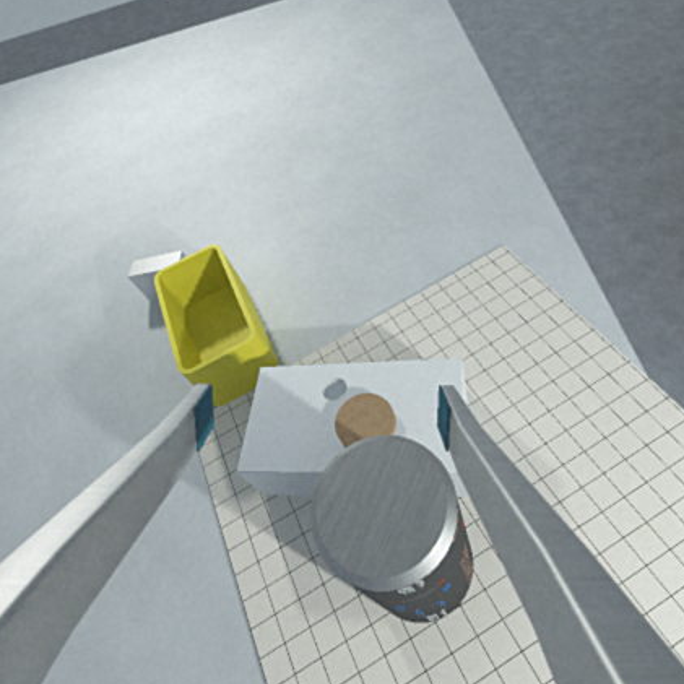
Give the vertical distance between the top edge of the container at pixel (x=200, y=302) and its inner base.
Approximately 5 cm

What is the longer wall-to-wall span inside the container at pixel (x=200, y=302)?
Approximately 12 cm

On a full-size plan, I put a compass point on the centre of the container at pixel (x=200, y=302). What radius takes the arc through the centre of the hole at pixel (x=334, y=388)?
Approximately 15 cm

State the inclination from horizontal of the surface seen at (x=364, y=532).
Approximately 0 degrees

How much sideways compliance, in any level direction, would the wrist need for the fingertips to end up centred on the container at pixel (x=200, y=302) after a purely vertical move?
Approximately 24 cm

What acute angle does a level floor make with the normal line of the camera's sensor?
Approximately 53 degrees

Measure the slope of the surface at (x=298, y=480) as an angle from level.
Approximately 89 degrees

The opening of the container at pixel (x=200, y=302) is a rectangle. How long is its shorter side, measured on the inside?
Approximately 6 cm

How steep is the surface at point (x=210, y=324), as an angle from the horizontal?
Approximately 0 degrees

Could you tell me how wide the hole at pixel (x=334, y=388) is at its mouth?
Approximately 2 cm

